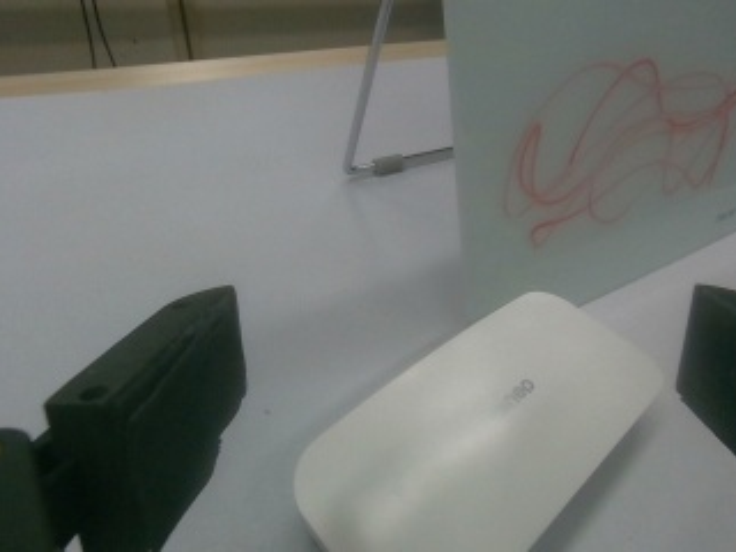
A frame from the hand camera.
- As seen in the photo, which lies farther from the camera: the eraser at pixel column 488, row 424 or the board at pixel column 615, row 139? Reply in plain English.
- I'd go with the board.
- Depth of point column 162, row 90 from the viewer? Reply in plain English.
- Point column 162, row 90 sits about 14.7 inches away.
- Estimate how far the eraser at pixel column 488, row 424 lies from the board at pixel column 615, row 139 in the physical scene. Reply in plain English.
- I'd say 5.5 inches.
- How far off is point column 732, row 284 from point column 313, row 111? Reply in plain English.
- About 11.4 inches apart.
